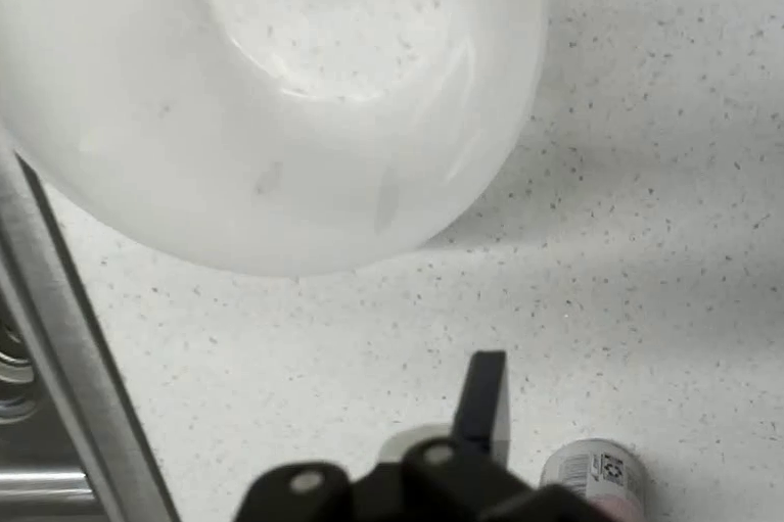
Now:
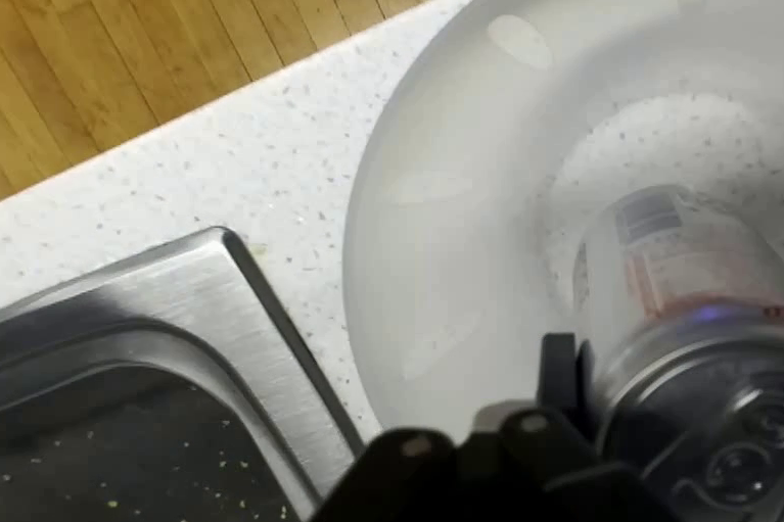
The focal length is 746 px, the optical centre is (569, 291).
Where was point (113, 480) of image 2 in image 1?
out of view
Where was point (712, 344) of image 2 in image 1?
out of view
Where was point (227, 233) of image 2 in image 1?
out of view
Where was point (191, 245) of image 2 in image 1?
out of view
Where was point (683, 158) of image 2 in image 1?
out of view
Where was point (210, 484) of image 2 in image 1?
out of view
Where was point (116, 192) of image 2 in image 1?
out of view
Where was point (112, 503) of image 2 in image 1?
out of view
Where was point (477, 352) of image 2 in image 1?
[89, 8]
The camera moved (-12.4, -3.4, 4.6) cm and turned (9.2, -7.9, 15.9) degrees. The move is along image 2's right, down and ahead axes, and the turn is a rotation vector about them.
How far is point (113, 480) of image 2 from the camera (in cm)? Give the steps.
Match in image 1: out of view, so can't triangulate
Estimated depth ≈ 49.9 cm
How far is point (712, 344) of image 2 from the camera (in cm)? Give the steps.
Match in image 1: out of view, so can't triangulate
Estimated depth ≈ 13.3 cm
